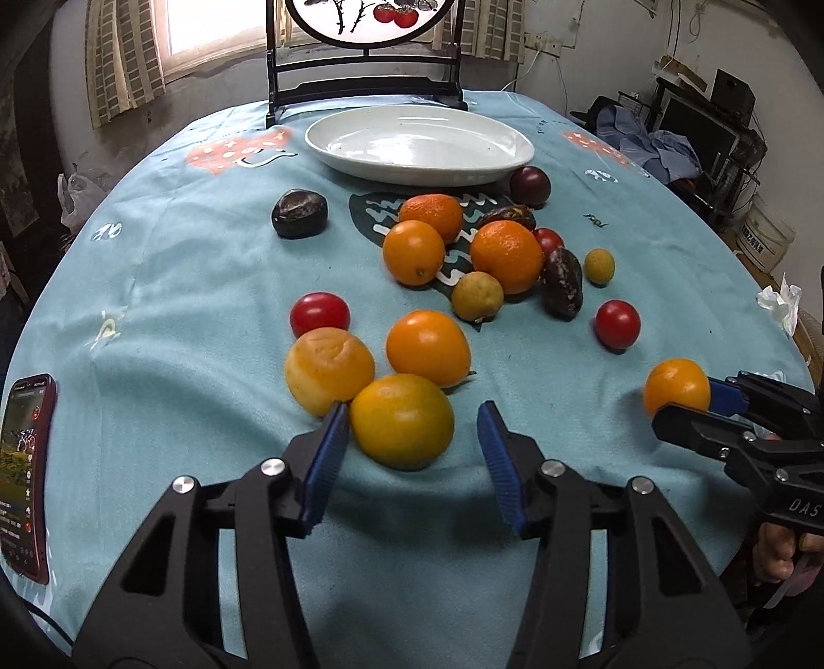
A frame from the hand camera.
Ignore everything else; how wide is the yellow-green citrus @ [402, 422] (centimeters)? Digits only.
3.7
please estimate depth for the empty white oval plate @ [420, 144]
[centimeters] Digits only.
33.9
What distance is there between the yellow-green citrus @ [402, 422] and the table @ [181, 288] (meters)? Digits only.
0.189
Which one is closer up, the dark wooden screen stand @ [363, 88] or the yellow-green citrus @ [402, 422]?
yellow-green citrus
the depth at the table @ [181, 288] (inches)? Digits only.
7.2
